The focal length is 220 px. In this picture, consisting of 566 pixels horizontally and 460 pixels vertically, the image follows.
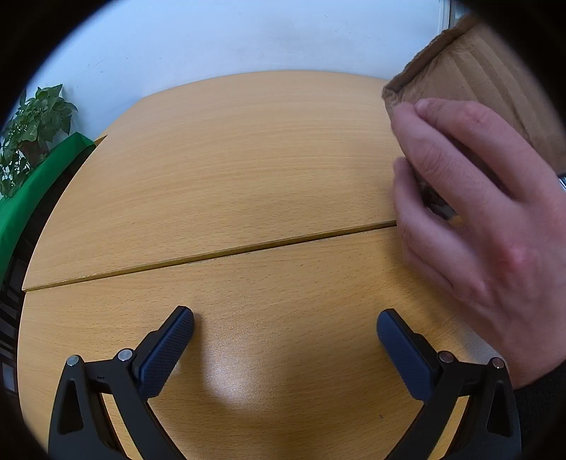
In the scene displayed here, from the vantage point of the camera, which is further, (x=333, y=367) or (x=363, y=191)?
(x=363, y=191)

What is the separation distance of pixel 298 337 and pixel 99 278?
167 millimetres

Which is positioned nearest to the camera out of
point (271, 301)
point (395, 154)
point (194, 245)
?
point (271, 301)

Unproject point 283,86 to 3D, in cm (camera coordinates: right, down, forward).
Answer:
(-0.2, -38.9, 43.1)

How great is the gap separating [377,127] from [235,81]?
1.577 ft

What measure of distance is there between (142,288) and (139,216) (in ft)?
0.260

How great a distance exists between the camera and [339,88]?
0.445 metres

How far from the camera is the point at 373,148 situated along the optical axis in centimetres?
23.8

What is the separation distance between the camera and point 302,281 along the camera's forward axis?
136 mm

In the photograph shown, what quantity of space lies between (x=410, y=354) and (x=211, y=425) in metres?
0.105

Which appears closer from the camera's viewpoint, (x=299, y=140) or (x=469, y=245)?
(x=469, y=245)

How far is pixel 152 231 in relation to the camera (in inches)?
6.28

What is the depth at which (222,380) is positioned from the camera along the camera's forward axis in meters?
0.099

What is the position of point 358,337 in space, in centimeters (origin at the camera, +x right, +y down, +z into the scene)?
(4.3, 5.4, 11.4)

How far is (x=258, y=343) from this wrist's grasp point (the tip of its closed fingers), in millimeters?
31

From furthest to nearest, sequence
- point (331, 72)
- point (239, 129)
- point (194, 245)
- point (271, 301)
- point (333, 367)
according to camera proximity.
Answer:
point (331, 72)
point (239, 129)
point (194, 245)
point (271, 301)
point (333, 367)

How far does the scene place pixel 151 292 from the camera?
0.128 meters

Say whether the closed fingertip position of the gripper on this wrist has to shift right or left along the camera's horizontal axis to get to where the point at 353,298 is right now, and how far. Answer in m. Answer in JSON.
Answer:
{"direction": "right", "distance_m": 0.044}

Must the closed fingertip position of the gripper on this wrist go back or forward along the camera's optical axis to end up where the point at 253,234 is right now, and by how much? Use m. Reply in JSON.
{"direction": "forward", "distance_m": 0.028}

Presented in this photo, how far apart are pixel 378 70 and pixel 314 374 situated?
1.178 metres

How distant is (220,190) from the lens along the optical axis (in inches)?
7.33

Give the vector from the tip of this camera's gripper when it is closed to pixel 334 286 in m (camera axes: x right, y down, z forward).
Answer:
(0.032, -0.008, 0.004)

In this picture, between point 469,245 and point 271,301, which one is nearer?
point 469,245

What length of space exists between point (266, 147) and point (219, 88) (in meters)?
0.417

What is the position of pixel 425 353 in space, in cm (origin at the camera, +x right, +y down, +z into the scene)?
(5.4, 4.2, 6.3)

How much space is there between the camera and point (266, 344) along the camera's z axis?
11.2 centimetres

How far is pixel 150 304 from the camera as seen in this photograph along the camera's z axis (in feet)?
0.403
